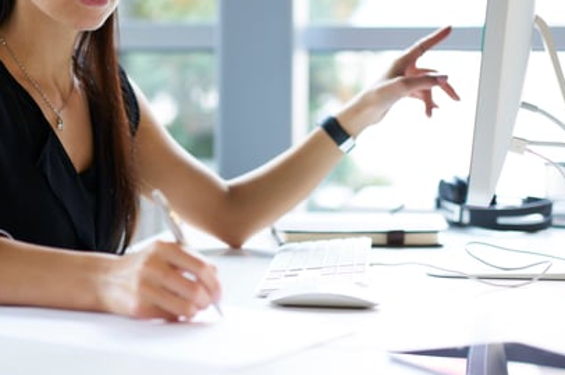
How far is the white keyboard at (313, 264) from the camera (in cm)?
151.3
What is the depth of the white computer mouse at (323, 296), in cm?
127.8
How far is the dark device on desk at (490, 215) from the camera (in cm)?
198.2
